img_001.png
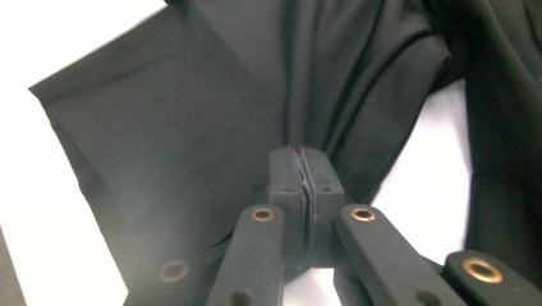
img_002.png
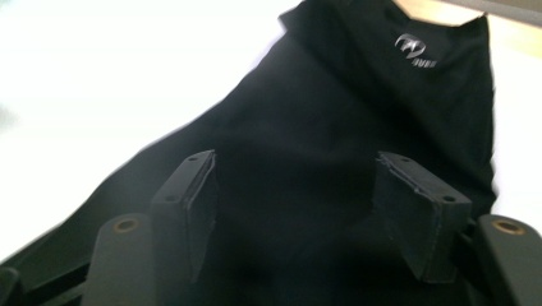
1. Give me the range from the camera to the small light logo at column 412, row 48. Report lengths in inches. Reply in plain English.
About 9.0 inches.
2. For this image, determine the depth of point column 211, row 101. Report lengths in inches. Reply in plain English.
Somewhere near 8.2 inches.
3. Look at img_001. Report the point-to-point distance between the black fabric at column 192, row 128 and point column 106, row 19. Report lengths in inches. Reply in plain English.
I'd say 4.5 inches.
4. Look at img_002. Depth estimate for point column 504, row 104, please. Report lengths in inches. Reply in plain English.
About 8.2 inches.
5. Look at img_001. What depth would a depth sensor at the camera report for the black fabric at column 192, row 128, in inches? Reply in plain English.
Roughly 6.3 inches from the viewpoint.
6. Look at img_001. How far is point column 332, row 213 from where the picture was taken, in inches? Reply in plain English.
Approximately 3.0 inches.
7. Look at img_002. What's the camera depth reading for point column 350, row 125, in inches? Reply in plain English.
The depth is 7.1 inches.
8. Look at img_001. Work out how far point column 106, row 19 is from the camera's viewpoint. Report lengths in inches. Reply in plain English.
Looks like 7.8 inches.
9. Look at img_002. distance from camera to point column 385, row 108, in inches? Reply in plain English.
Somewhere near 7.5 inches.
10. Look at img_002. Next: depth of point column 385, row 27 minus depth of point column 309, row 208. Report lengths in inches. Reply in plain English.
3.9 inches farther.
